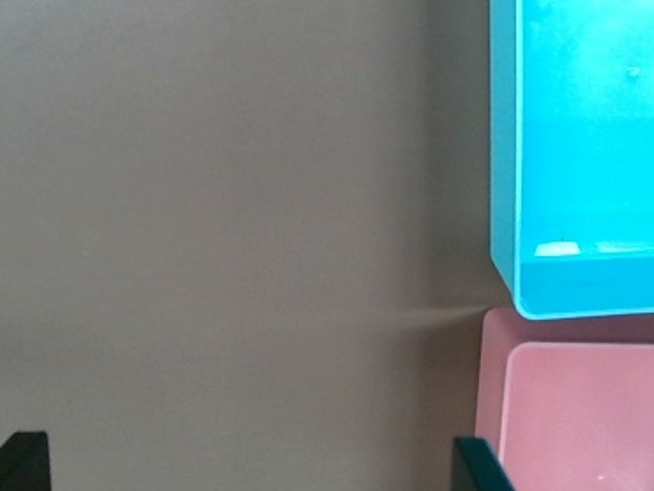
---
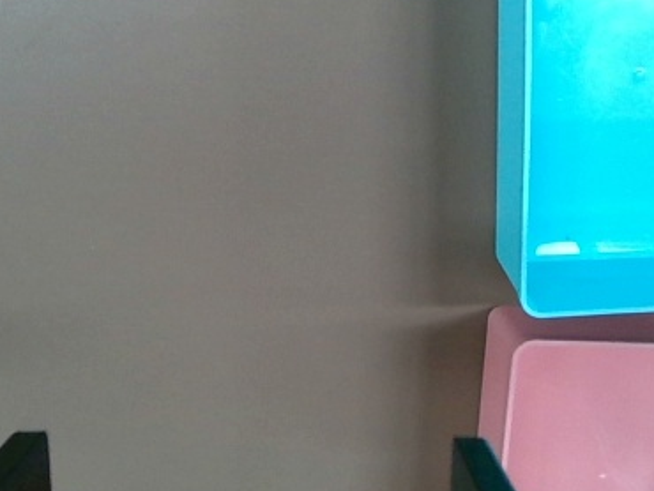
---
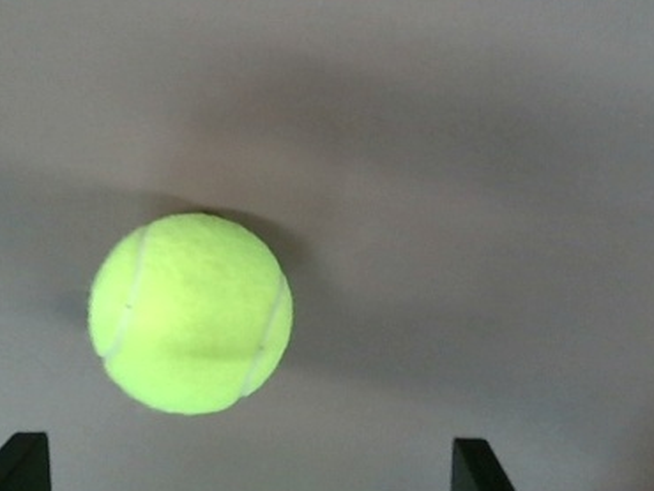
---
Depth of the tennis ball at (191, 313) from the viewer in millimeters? 181
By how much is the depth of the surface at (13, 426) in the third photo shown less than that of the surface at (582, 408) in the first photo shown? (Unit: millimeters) 371
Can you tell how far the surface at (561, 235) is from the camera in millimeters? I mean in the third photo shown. 229
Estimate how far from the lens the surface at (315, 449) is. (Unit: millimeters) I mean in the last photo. 267
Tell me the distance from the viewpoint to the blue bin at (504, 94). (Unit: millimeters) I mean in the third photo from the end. 495
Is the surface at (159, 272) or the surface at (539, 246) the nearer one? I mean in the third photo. surface at (159, 272)
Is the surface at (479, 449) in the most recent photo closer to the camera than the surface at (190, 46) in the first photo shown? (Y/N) Y
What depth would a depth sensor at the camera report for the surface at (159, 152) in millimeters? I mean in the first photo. 552
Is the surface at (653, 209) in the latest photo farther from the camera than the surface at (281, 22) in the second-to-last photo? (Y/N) N
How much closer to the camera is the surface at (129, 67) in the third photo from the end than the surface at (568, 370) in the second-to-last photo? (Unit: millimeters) 84
